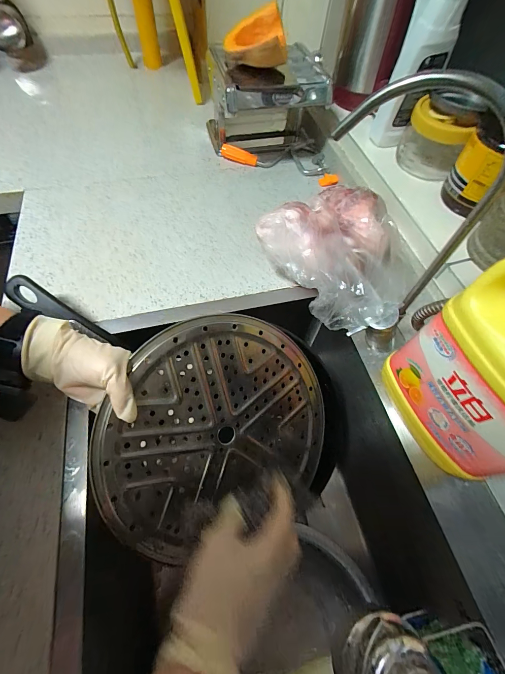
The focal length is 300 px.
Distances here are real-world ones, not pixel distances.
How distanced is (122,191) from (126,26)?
69.0cm

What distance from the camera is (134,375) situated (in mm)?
321

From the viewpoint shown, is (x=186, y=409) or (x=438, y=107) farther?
(x=438, y=107)

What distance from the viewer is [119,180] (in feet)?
1.878

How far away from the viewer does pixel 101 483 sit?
31.1 cm

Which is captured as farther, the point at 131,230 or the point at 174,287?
the point at 131,230

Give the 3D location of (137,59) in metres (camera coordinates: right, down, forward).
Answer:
(-0.367, -0.882, 0.890)

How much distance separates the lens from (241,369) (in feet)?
1.233

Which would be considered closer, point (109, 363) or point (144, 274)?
point (109, 363)

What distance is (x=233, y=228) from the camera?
522 millimetres

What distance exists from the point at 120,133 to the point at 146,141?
8.9 centimetres

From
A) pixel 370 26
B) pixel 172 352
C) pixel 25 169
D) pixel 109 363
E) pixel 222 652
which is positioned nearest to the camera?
pixel 222 652

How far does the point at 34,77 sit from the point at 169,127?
1.548 feet

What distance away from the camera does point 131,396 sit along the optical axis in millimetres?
304

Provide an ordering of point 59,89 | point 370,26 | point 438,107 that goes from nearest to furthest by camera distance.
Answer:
point 438,107, point 370,26, point 59,89

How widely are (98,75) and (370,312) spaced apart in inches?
39.34

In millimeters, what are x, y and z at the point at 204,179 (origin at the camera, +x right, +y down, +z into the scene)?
(-97, -317, 583)

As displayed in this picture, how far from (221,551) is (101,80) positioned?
110.1 centimetres

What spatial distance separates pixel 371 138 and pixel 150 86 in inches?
26.30

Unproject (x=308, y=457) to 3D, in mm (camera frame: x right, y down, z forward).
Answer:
(73, 156, 418)

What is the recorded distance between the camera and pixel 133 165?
601 mm

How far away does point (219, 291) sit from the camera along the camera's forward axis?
0.458 m

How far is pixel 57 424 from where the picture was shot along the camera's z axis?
1.170ft
